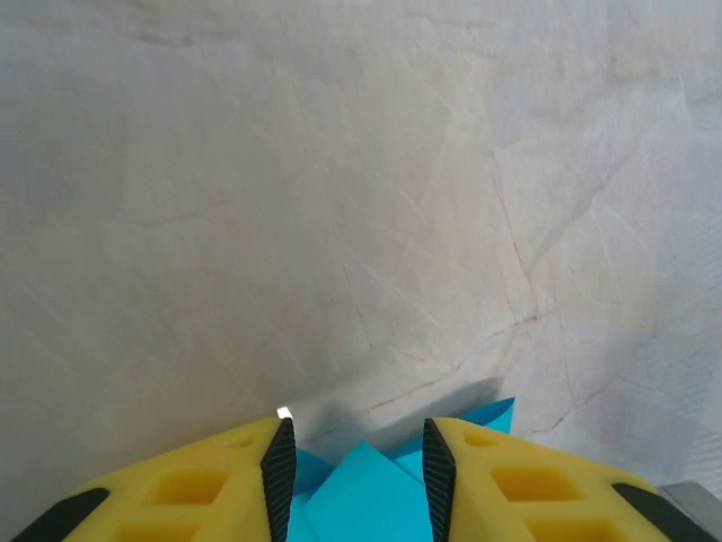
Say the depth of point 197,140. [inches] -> The depth is 2.9 in.
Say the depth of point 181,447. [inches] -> The depth is 3.0 in.
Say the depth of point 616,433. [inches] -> The depth is 8.2 in.
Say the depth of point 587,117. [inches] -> The depth is 5.4 in.
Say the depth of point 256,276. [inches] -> The depth is 3.3 in.
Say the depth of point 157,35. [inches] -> The depth is 2.6 in.
